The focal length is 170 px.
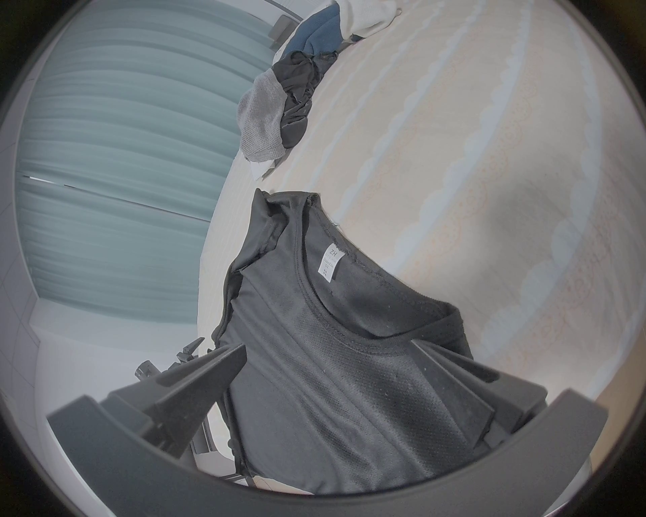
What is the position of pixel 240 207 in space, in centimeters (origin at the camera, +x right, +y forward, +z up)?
(-25.3, 49.5, 15.8)

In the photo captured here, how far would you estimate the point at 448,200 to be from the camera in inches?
3.71

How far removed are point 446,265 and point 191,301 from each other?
8.433 ft

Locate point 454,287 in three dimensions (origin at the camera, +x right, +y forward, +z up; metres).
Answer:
(0.077, 0.086, -0.017)

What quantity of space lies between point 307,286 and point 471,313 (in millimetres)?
142

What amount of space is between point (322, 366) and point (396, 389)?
0.065m

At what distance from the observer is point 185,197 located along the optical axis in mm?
1184

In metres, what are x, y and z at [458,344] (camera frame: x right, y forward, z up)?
(0.074, 0.073, -0.046)

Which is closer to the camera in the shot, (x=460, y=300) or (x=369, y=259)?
(x=460, y=300)

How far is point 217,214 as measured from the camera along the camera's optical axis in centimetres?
104.8

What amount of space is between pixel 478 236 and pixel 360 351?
10.9 centimetres

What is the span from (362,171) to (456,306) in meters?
0.138

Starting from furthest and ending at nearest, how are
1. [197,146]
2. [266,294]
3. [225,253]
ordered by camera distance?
[197,146]
[225,253]
[266,294]

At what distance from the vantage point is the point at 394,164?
12.9 cm

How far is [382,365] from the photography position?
0.101 m

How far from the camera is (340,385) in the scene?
117mm

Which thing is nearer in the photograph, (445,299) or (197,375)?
(197,375)

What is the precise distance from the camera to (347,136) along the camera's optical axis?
17.9 cm

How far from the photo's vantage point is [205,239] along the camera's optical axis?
1485mm

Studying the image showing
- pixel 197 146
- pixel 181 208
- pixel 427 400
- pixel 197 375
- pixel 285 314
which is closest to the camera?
pixel 197 375

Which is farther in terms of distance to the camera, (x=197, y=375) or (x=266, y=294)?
(x=266, y=294)

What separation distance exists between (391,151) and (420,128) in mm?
32

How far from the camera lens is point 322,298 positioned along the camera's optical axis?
16.0 centimetres
